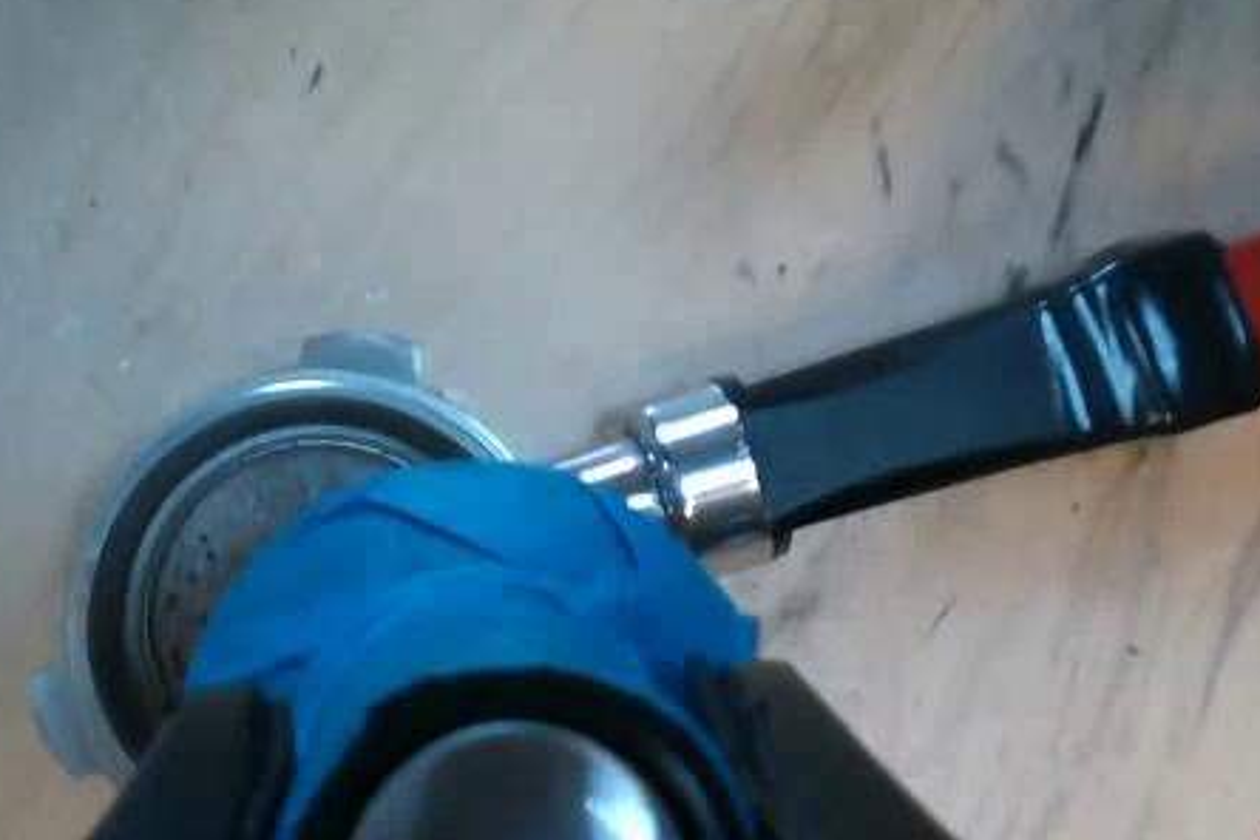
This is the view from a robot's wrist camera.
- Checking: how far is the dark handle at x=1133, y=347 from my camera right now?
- I'd say 0.230m.
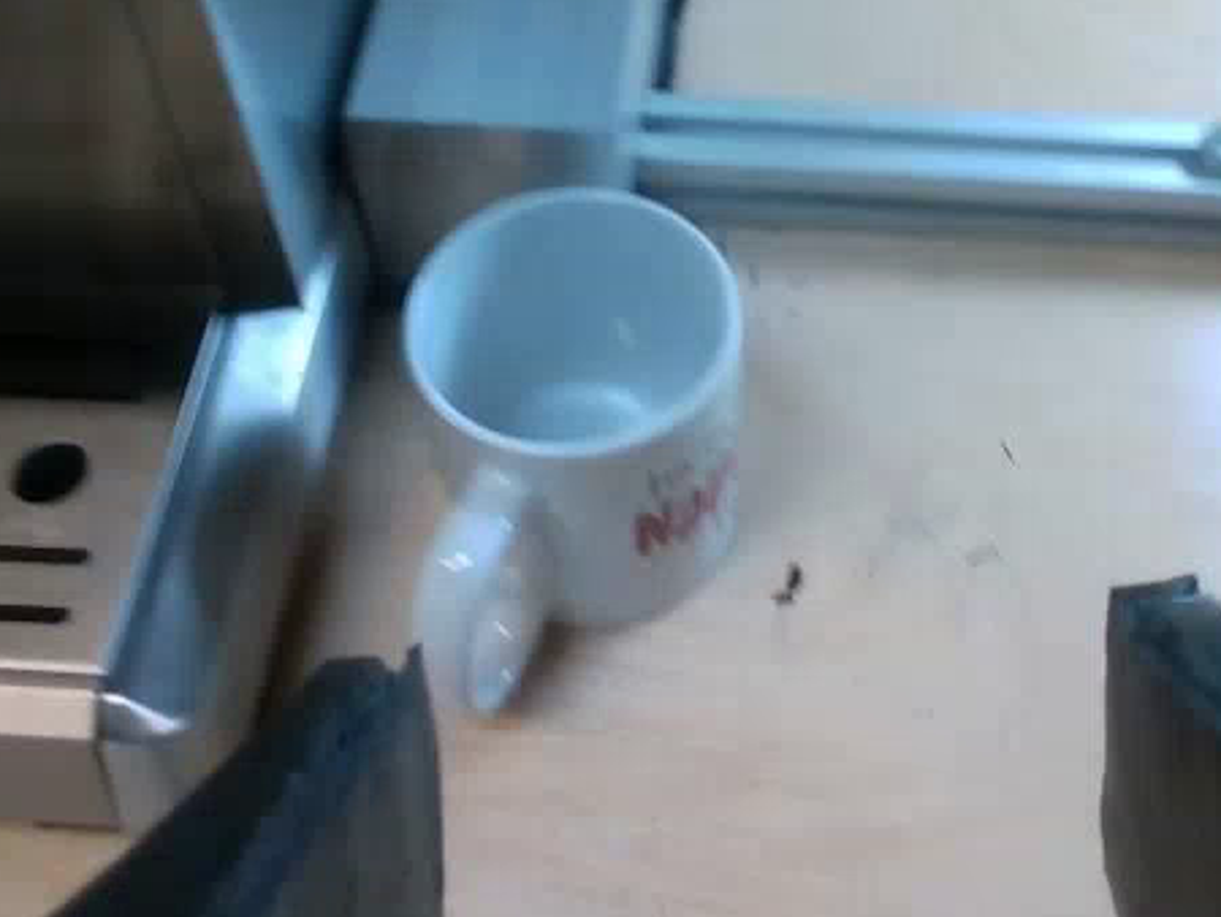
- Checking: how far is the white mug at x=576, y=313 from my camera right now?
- I'd say 0.444m.
